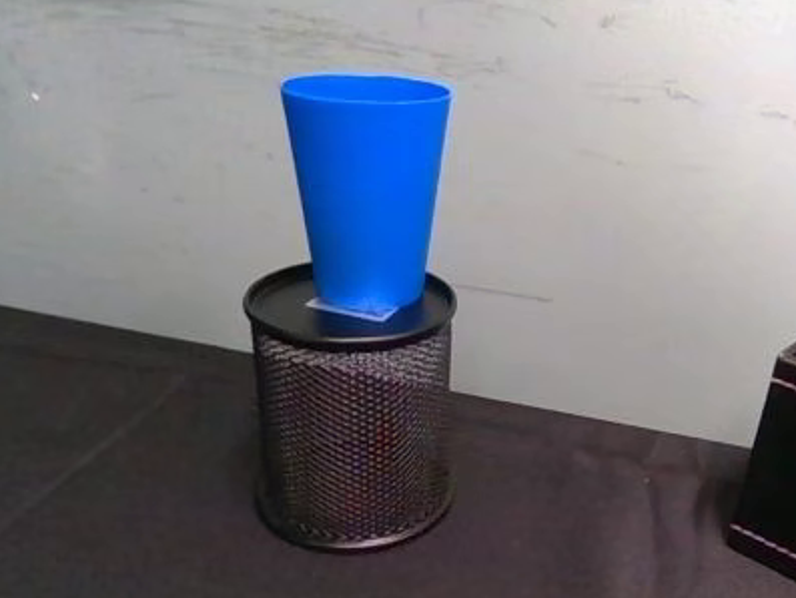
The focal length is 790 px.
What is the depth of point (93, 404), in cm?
41.1
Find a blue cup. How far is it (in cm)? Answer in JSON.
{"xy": [365, 133], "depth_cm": 26.9}
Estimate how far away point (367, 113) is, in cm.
26.5
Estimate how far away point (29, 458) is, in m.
0.368
